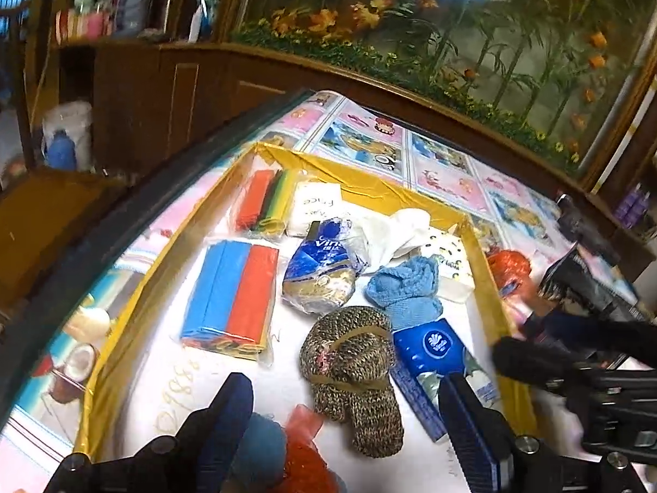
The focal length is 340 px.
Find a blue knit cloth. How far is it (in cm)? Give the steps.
Location: (402, 290)
Endpoints: (373, 303), (437, 285)
Span in the image = √((437 - 373)² + (303 - 285)²) = 66 px
Physical span ≈ 4.8 cm
Distance from the camera = focal length × physical span / span in the image = 340 × 4.8 / 66 = 24.7 cm
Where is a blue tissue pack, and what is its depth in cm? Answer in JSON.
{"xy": [429, 351], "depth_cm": 20.2}
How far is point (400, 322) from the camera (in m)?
0.223
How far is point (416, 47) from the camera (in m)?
1.065
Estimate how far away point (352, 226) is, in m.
0.248
